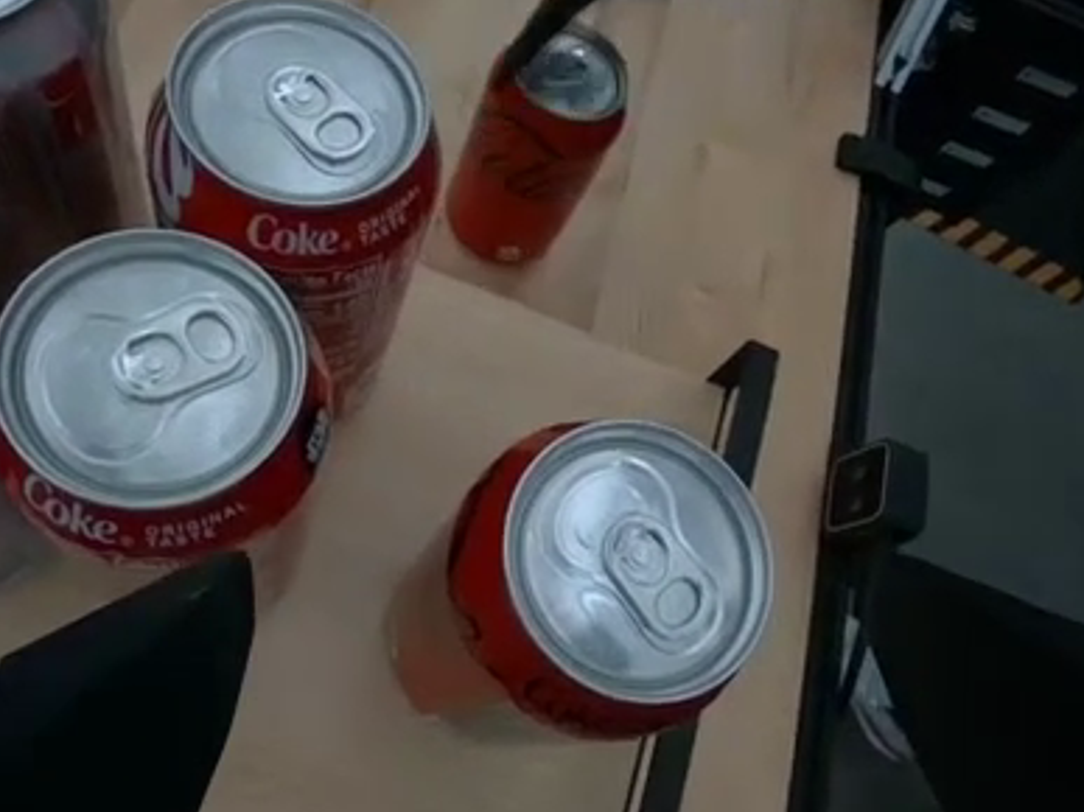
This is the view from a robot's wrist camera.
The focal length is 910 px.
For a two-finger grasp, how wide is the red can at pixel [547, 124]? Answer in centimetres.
Approximately 6 cm.

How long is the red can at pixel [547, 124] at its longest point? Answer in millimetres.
128 mm.

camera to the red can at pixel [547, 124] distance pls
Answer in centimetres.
It's about 40 cm away.

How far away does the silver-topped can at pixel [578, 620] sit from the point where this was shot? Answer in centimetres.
16 cm or so.

